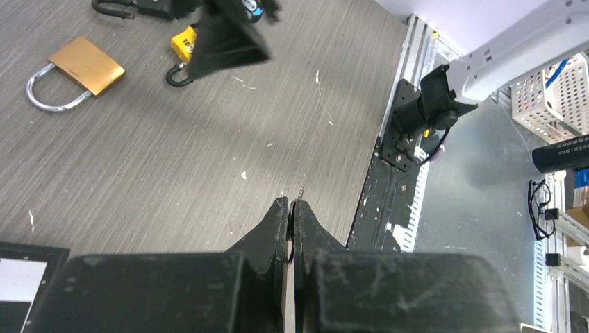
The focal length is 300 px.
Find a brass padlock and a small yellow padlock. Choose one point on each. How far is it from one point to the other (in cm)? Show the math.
Brass padlock: at (87, 65), depth ≈ 36.5 cm
Small yellow padlock: at (183, 41), depth ≈ 41.8 cm
Offset across the image ≈ 11.1 cm
Depth offset = 41.8 − 36.5 = 5.3 cm
Total distance = √(offset across the image² + depth offset²) = √(11.1² + 5.3²) = 12.3 cm
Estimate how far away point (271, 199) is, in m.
0.440
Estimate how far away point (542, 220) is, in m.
0.695
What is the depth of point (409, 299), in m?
0.031
